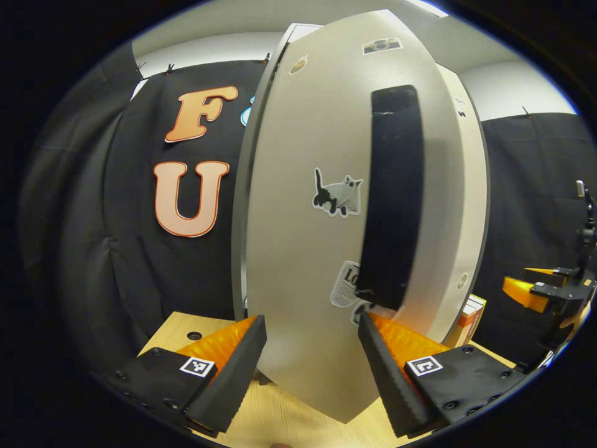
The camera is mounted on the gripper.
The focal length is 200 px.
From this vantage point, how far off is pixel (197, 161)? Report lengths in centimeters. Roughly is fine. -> Somewhere near 61 centimeters.
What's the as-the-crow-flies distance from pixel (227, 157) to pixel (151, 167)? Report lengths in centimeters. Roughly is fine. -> Just about 33 centimeters.
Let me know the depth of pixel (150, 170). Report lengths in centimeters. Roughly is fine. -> It's roughly 58 centimeters from the lens.
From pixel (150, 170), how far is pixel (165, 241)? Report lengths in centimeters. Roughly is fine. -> Best guess: 31 centimeters.
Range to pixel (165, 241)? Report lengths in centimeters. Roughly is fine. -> The camera is 63 centimeters from pixel (165, 241).
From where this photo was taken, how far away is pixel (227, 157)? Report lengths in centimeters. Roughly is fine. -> Around 62 centimeters.
